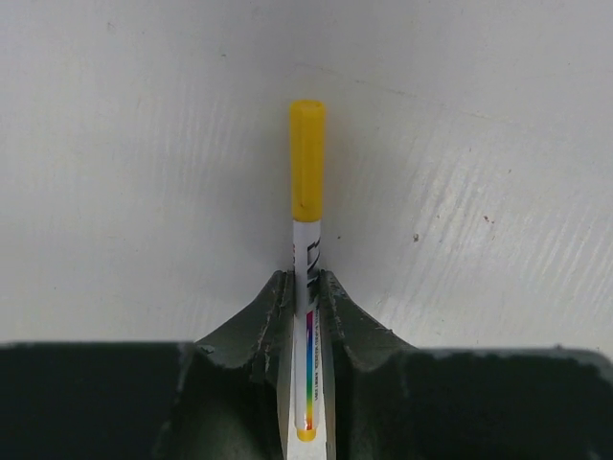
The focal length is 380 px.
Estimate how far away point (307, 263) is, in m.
0.146
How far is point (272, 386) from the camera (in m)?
0.073
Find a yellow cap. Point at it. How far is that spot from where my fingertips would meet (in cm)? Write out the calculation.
Where the fingertips would meet: pixel (307, 279), depth ≈ 14.9 cm
Yellow cap: pixel (307, 114), depth ≈ 12.7 cm
Forward = object depth − fingertip depth = 12.7 − 14.9 = -2.2 cm
Right of the fingertips ≈ 0.0 cm
Down from the fingertips ≈ -5.8 cm
Straight-line distance = √(forward² + right² + down²) = √((-2.2)² + 0.0² + (-5.8)²) = 6.2 cm
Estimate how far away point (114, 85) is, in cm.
13.6
